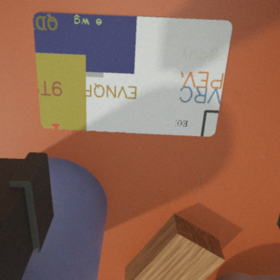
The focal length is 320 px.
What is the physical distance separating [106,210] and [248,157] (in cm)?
8.0

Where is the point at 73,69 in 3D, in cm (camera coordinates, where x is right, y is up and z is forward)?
(-3.0, 3.2, 14.5)

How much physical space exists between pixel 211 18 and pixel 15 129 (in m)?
0.106

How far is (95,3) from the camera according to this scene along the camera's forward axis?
13.5 cm

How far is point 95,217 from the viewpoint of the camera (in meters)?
0.147

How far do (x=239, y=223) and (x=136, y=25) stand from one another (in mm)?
121

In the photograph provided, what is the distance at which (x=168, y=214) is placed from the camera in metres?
0.180

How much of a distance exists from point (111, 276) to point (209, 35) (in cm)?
15.1

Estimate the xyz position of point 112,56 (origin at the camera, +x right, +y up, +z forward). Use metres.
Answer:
(-0.012, 0.038, 0.143)

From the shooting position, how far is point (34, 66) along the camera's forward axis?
0.146 m

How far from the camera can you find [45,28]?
138 mm

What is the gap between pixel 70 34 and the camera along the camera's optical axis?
5.47 inches

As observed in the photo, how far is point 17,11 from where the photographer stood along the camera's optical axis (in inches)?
5.35

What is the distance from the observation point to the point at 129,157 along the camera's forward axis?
16.5cm

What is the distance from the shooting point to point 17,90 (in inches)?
5.91

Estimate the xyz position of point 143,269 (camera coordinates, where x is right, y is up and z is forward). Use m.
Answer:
(0.002, -0.071, 0.175)

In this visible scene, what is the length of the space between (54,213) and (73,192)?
0.019 meters
